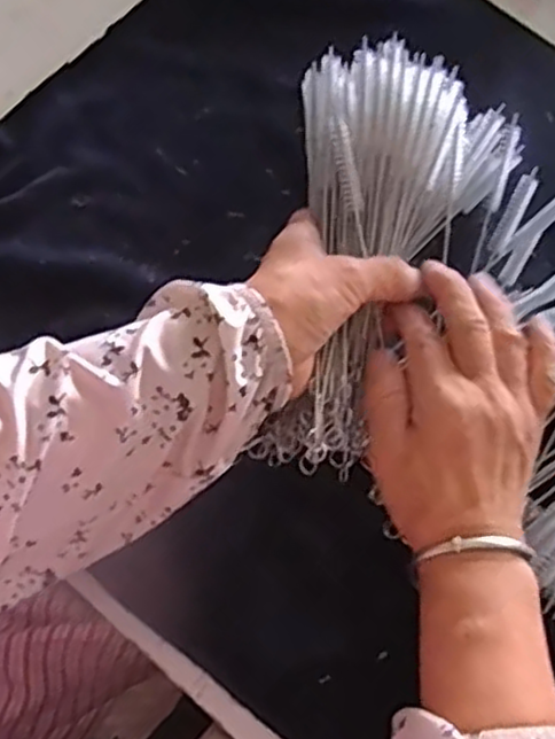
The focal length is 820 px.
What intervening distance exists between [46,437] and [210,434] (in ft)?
0.251

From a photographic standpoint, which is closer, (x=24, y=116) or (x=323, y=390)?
(x=323, y=390)

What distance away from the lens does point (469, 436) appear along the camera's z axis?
377mm

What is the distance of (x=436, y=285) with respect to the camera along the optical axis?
40.9 cm

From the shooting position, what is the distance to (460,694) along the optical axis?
1.131ft

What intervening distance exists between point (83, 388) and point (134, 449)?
0.037 meters

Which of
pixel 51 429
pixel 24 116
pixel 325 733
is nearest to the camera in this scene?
pixel 51 429

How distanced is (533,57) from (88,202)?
0.323 meters

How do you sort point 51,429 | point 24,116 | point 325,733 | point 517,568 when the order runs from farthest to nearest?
point 24,116 > point 325,733 > point 517,568 > point 51,429

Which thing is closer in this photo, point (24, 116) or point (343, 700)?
point (343, 700)

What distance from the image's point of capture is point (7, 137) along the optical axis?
0.533 meters

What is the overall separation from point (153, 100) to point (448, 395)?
0.300m

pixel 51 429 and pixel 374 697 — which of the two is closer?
pixel 51 429

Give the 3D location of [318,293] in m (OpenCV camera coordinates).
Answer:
(0.019, -0.035, 0.377)

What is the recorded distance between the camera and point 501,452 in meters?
0.386

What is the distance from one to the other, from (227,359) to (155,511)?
0.083m

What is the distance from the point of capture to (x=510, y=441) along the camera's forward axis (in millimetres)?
388

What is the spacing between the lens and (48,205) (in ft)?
1.702

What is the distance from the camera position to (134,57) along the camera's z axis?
556mm

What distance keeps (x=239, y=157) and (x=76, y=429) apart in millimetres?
258

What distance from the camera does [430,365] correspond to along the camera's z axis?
1.263 feet

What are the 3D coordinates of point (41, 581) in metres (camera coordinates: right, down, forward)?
(-0.105, 0.094, 0.373)

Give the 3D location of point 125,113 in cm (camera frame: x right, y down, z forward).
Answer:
(-10.0, -16.8, 54.0)
